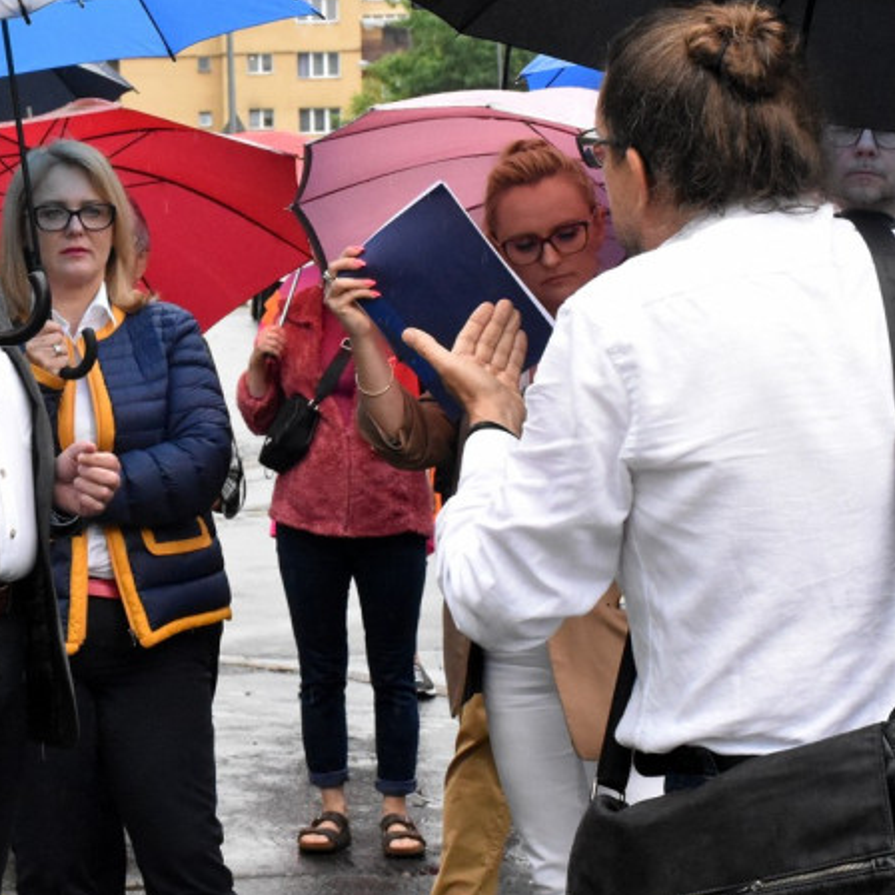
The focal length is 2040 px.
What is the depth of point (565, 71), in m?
8.766
